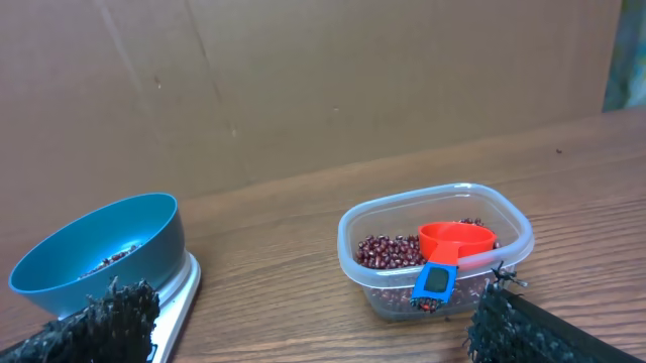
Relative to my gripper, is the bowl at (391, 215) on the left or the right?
right
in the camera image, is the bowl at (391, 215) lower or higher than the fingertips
higher
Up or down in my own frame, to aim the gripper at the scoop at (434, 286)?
down
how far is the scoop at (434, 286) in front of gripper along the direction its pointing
9.0 cm
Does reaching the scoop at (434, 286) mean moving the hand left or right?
right
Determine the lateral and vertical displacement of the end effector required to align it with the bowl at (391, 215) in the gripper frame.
right 7.3 cm and down 10.7 cm
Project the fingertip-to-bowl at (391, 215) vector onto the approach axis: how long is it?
22.9 cm
